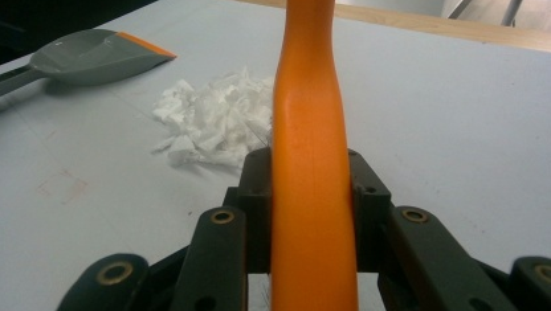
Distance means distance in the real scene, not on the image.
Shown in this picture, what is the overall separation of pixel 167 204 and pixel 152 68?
0.243 meters

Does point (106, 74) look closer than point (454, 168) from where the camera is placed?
No

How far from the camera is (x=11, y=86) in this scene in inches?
14.08

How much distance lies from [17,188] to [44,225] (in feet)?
0.216

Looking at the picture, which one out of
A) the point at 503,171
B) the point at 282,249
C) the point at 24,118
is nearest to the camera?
the point at 282,249

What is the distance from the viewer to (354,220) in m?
0.078

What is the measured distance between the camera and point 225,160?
0.242 m

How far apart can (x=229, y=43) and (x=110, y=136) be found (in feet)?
0.699

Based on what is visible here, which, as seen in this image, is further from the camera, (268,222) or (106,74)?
(106,74)

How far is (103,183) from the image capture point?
0.818 feet

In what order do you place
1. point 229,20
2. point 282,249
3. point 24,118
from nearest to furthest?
point 282,249 < point 24,118 < point 229,20

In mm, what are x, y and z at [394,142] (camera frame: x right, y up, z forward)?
(98, 11, 239)

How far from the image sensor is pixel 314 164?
8.1 cm

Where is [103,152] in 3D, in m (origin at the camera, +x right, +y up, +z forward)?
(-0.167, 0.003, 0.278)

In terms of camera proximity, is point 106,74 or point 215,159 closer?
point 215,159

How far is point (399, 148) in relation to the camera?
0.763ft

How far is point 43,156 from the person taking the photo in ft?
0.936

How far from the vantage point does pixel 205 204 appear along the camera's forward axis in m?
0.220

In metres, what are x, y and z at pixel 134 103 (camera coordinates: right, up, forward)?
(-0.164, 0.060, 0.333)

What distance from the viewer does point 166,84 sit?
1.172ft

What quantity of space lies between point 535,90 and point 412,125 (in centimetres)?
12.1

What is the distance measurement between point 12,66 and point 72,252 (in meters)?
0.421

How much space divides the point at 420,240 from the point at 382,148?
0.602 ft
